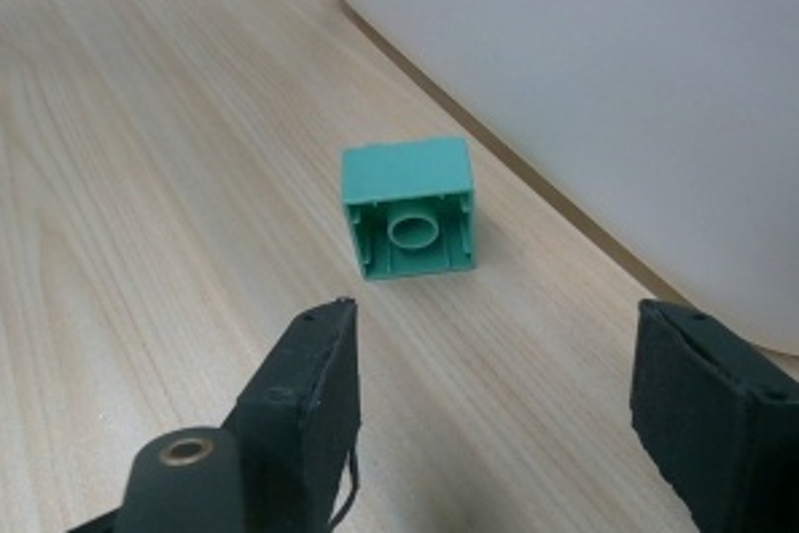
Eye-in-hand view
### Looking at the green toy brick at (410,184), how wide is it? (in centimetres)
Roughly 3.1 centimetres.

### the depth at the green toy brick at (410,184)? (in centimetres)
Roughly 14.0 centimetres from the viewpoint.

